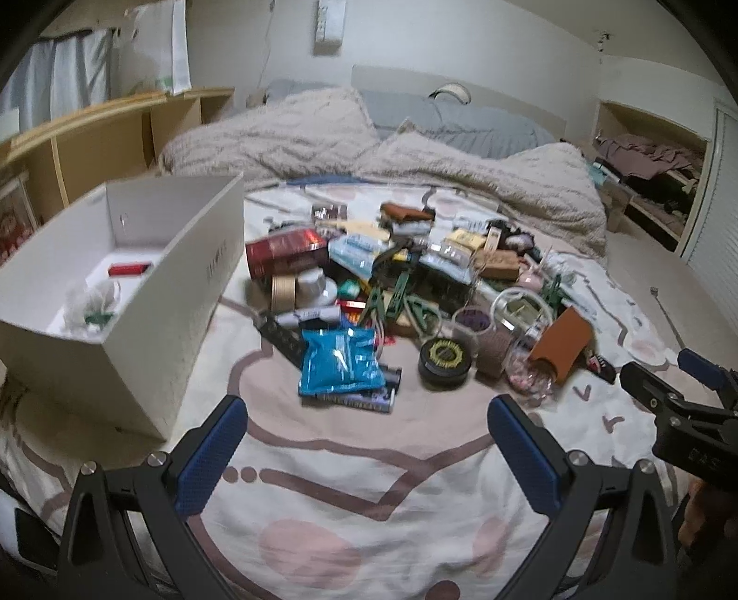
i need the depth for the bed near (368, 531) The distance from the camera to the bed near (368, 531) is 0.134 meters.
Measure the straight-line distance from the blue packet near (341, 360) to pixel (410, 455). Going straight from the blue packet near (341, 360) to pixel (410, 455) covers 0.093 meters.
How much more distant from the viewpoint is the round black tin near (444, 362) than pixel (410, 455)? The camera's distance to the round black tin near (444, 362) is greater than its distance to pixel (410, 455) by 0.060 meters.
Find the distance between pixel (525, 423) and the camera. The z-distance from the camera to pixel (525, 423) is 0.081 meters.
Which is closer to the camera if you compare pixel (603, 293) and the blue packet near (341, 360)? Of pixel (603, 293) and the blue packet near (341, 360), the camera is closer to the blue packet near (341, 360).
I'd like the distance from the camera to pixel (450, 301). Pixel (450, 301) appears at a camera distance of 0.299 meters.
Estimate the distance that separates the round black tin near (444, 362) and the bed near (368, 531). Taking depth into account, the round black tin near (444, 362) and the bed near (368, 531) are 0.154 meters apart.
